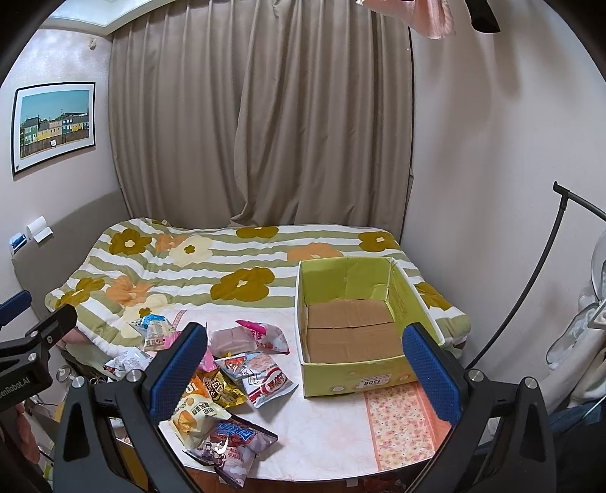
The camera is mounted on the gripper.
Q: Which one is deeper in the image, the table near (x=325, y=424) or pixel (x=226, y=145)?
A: Looks like pixel (x=226, y=145).
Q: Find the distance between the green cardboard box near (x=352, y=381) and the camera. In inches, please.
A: 13.0 inches, roughly.
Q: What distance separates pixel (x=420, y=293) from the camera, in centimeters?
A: Around 84.0 centimeters.
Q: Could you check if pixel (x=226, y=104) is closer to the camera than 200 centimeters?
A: yes
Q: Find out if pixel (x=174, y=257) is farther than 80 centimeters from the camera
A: yes
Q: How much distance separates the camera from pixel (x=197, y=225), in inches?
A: Roughly 65.0 inches.
